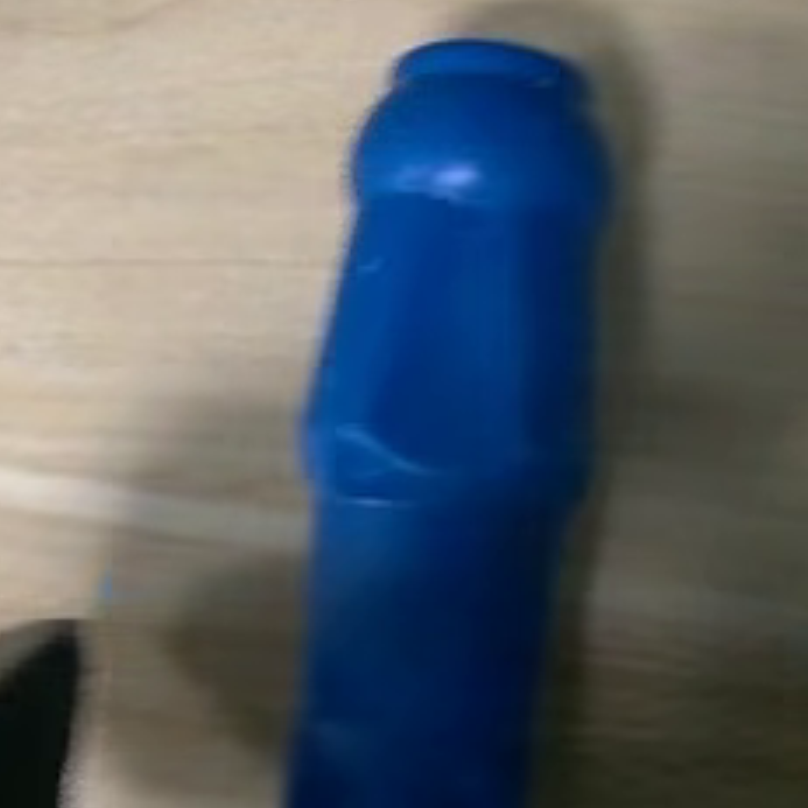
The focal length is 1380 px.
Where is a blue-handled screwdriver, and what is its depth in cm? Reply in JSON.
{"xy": [442, 715], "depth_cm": 9.4}
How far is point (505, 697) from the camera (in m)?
0.10
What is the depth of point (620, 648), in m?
0.10
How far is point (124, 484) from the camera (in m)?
0.11
